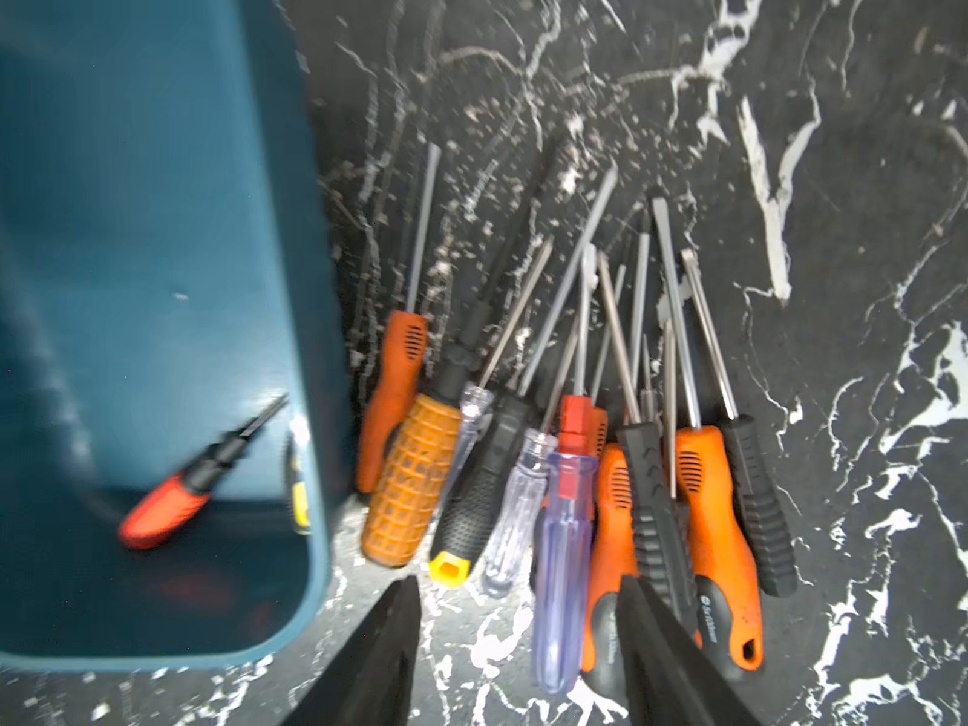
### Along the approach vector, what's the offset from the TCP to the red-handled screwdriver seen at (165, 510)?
7.9 cm.

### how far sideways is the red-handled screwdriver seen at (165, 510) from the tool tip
Left: 16.8 cm.

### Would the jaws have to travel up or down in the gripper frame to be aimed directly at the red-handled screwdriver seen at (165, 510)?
Down.

